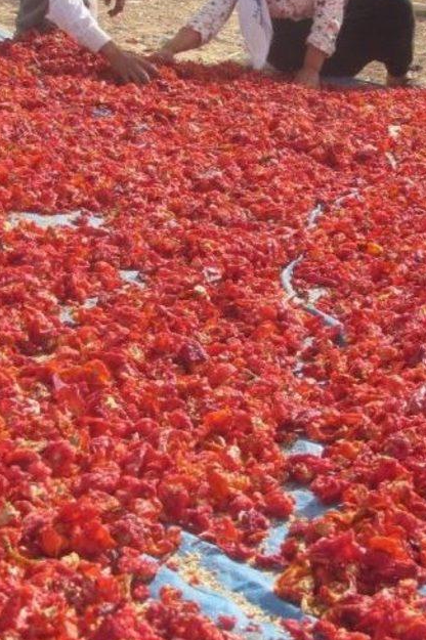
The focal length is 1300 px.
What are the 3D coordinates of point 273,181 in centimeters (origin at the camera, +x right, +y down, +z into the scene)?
(25, -57, 535)

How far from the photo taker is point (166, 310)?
12.5 feet

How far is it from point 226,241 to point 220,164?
105 centimetres

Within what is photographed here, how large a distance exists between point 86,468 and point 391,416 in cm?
78

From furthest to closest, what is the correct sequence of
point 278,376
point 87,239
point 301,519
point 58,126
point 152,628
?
1. point 58,126
2. point 87,239
3. point 278,376
4. point 301,519
5. point 152,628

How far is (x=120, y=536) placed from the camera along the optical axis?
2672mm

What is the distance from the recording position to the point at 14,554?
8.40ft

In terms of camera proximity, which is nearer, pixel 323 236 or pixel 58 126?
pixel 323 236

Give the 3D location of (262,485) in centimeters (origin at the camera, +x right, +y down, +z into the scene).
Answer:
(11, 38, 296)

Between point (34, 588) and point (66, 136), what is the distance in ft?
11.5

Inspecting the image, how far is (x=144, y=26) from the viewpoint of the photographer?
993cm

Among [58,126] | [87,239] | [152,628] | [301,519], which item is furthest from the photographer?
[58,126]

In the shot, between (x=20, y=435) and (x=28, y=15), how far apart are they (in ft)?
16.8

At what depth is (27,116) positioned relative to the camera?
5.86 metres

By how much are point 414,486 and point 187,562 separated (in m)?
0.57

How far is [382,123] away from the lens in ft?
21.2

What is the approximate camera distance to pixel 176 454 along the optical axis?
2.99m

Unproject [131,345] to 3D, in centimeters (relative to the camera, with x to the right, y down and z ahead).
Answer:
(-22, 7, 356)

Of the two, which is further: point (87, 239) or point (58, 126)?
point (58, 126)

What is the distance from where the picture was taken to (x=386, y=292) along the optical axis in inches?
167

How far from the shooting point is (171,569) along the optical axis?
8.70 ft

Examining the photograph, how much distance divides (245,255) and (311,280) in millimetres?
253

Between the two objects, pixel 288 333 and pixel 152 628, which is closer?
pixel 152 628
